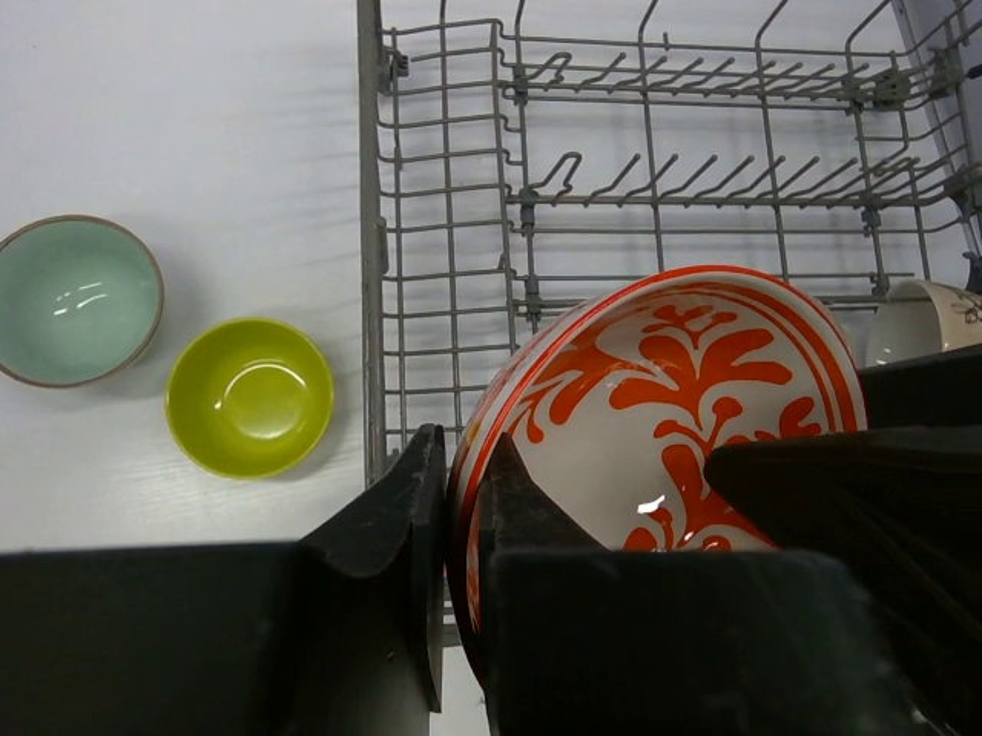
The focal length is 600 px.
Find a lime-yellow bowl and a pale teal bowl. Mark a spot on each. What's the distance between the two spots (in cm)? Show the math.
Lime-yellow bowl: at (250, 387), depth ≈ 45.7 cm
Pale teal bowl: at (80, 279), depth ≈ 43.4 cm
Difference in the image plane ≈ 14.1 cm
Depth difference = 45.7 - 43.4 = 2.3 cm
Total distance = sqrt(difference in the image plane^2 + depth difference^2) = sqrt(14.1^2 + 2.3^2) = 14.3 cm
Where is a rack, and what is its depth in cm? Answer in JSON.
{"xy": [547, 167], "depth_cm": 51.1}
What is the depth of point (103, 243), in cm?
42.0
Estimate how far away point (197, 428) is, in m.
0.426
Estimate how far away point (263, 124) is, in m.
0.500
